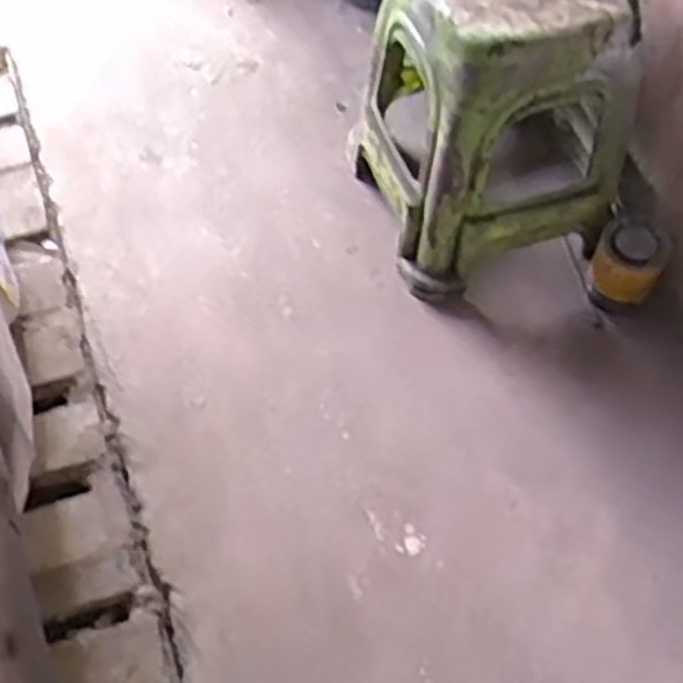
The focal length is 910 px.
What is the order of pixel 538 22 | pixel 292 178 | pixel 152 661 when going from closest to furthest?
pixel 538 22, pixel 152 661, pixel 292 178

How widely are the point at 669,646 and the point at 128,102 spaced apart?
4.674ft

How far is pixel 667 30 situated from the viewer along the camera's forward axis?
4.886 feet

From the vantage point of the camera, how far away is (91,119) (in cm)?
185.4

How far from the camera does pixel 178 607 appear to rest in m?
1.35

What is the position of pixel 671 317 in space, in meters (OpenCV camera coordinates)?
(0.582, -0.044, 1.617)

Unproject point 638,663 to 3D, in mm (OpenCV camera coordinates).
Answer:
(420, 455, 1325)

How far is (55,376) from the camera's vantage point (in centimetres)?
156.8

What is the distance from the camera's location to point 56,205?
1.74m

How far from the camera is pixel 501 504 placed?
1431 mm

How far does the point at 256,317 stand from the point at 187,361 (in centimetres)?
14.9

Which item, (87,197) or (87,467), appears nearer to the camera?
(87,467)

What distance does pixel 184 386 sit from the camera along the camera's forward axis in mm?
1510

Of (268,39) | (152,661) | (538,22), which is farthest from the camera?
(268,39)

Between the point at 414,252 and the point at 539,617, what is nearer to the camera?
the point at 539,617

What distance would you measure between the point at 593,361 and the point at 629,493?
0.874 feet

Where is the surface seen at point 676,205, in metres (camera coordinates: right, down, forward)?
(0.586, -0.239, 1.596)

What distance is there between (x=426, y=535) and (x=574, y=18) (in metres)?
0.78

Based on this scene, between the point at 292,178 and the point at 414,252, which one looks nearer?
the point at 414,252

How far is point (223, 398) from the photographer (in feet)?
4.94

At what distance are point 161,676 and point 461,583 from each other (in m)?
0.47

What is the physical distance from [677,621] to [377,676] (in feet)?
1.45

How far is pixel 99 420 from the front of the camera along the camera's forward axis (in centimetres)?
152.7
